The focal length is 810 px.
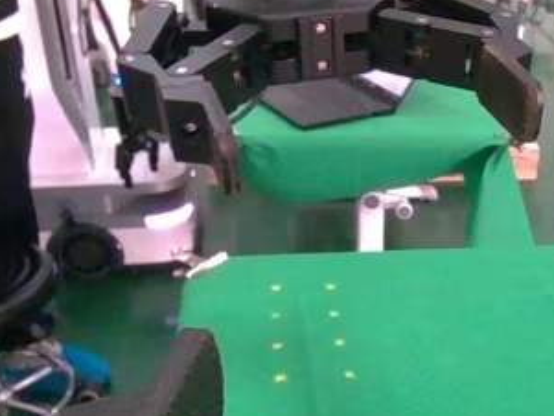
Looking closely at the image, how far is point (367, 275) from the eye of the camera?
3.397 feet

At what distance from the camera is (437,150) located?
1548 millimetres

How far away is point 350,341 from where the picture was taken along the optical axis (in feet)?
2.97

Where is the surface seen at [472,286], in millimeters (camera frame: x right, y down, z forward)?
(245, 97, 984)

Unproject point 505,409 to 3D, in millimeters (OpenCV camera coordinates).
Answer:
(229, 203, 772)

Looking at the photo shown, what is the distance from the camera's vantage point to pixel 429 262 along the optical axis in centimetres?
104.4

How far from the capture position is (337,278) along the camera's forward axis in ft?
3.38

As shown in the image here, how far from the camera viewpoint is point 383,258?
1063mm

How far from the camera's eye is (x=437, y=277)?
1.01 meters

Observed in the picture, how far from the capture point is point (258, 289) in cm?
102.6

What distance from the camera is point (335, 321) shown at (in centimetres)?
94.5
